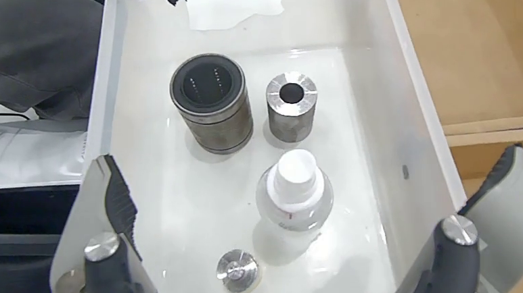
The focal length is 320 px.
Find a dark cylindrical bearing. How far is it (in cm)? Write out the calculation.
Pixel: (208, 87)
Opposite edges: (201, 54), (220, 153)
Size in the image = √((220 − 201)² + (153 − 54)²) = 101 px
Actual size ≈ 7.7 cm
Distance from the camera = focal length × actual size / size in the image = 320 × 7.7 / 101 = 24.4 cm
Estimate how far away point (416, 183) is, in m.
0.195
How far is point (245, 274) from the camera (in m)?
0.221
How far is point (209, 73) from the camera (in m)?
0.235
